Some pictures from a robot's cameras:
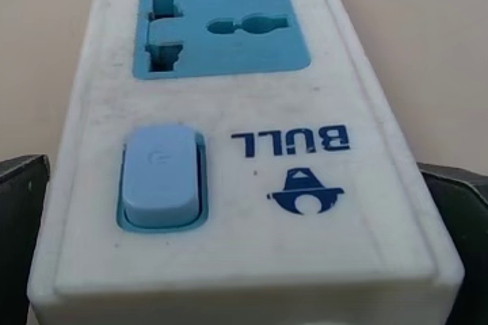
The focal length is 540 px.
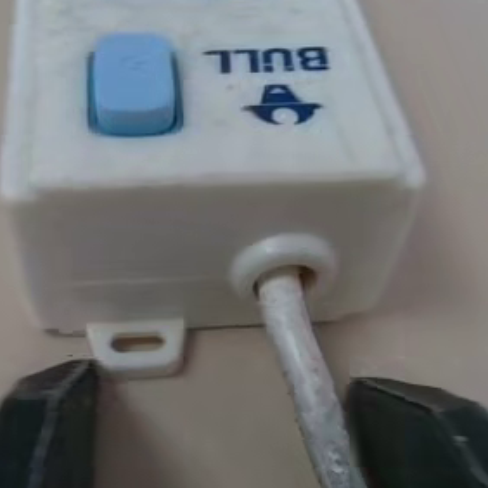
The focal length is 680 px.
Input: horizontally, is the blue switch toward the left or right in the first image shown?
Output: Left.
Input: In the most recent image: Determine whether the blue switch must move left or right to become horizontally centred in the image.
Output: Right.
